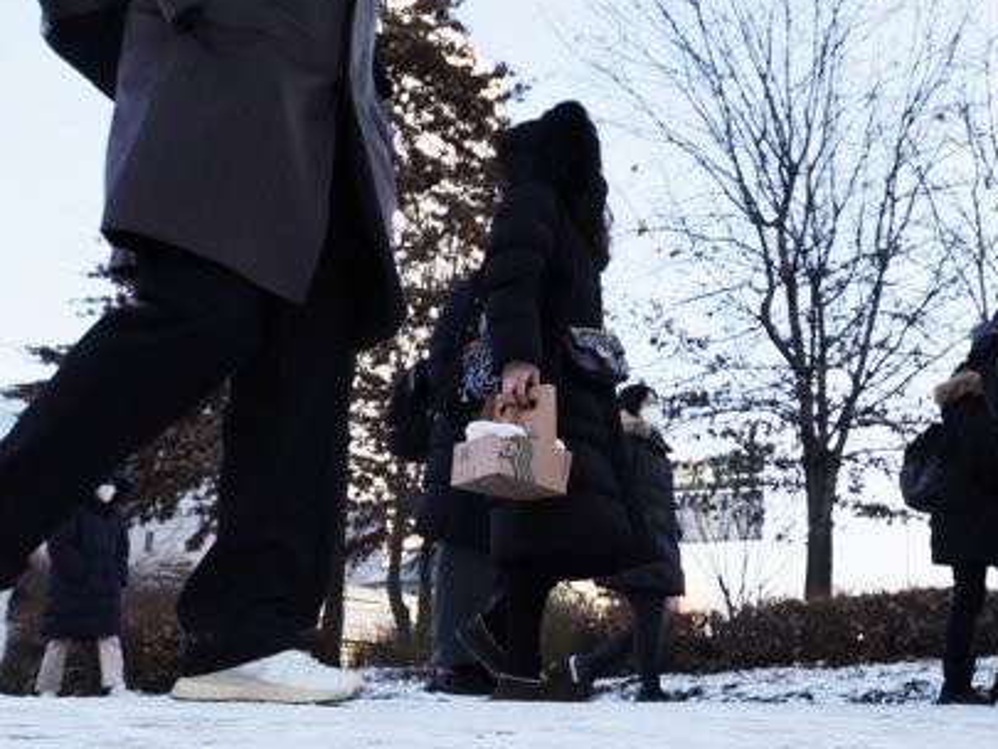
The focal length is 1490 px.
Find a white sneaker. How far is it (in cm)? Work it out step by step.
Position in the image: (272, 681)
Edge pixels: (173, 686), (363, 678)
Span in pixels = sqrt((363 - 173)**2 + (686 - 678)**2) = 190 px
True span ~ 34.0 cm
Distance from the camera = focal length * true span / span in pixels = 1490 * 34.0 / 190 = 266.6 cm
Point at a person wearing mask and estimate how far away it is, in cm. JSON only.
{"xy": [227, 190], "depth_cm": 237.7}
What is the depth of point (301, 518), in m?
2.639
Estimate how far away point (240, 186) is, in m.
2.391
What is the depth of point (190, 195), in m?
2.345
